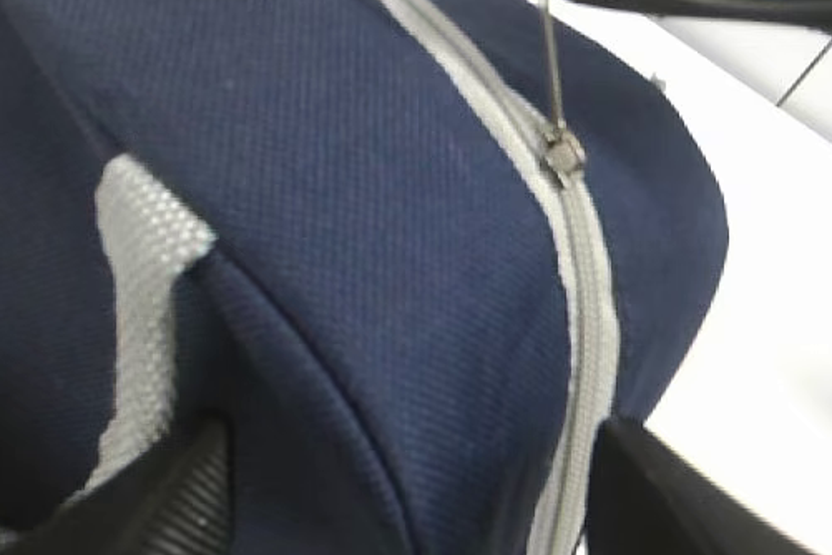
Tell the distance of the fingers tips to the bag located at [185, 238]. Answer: 2.0 in
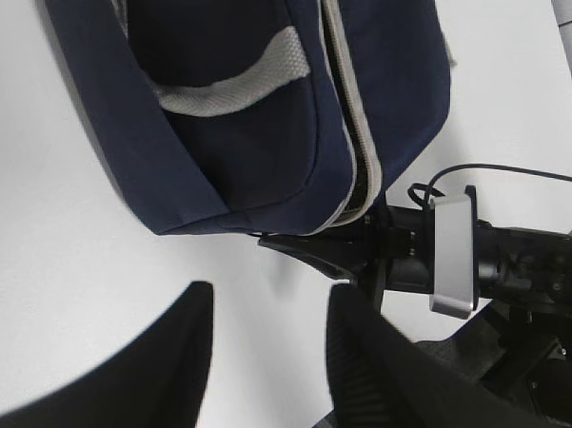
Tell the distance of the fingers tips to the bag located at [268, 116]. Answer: 4.0 in
